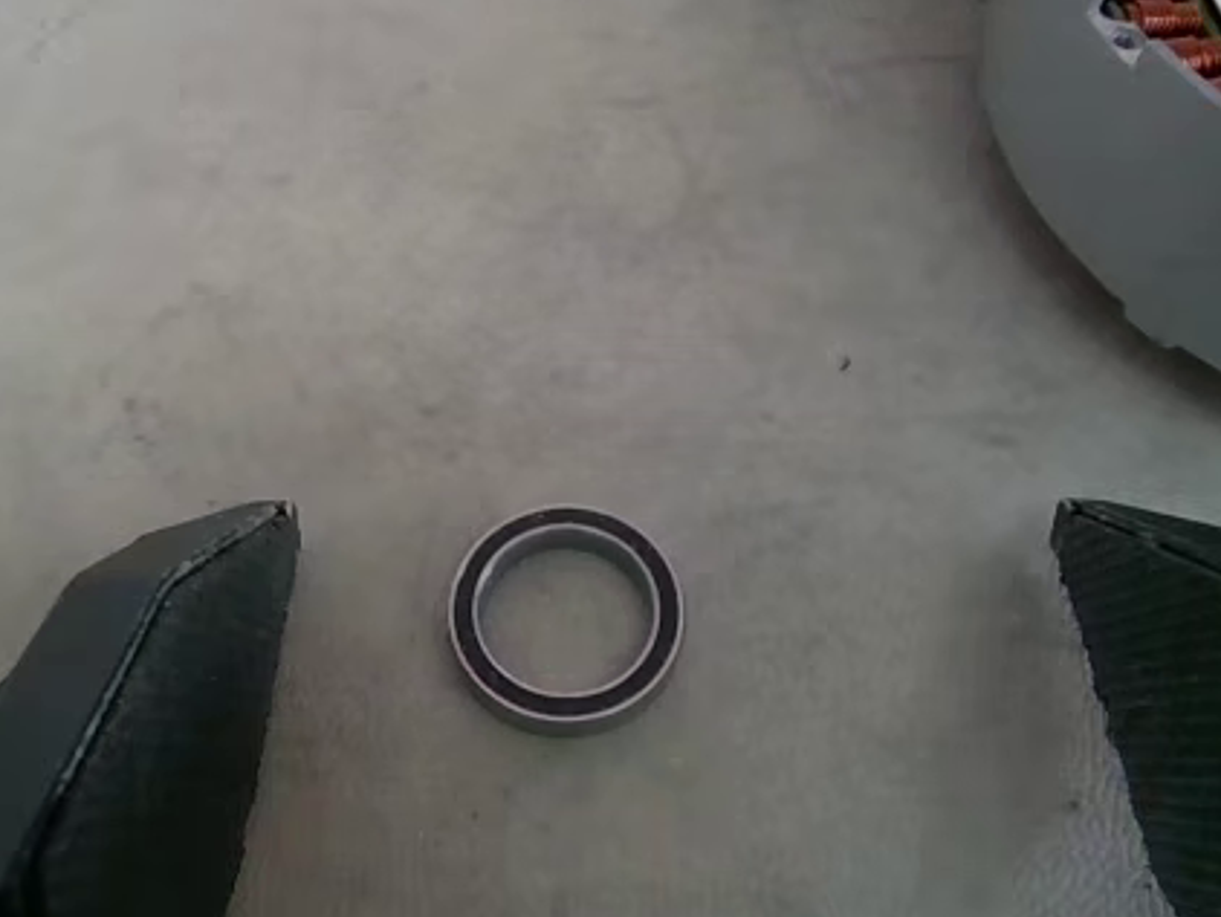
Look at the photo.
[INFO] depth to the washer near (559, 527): 10.4 cm
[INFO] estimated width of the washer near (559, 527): 2.0 cm
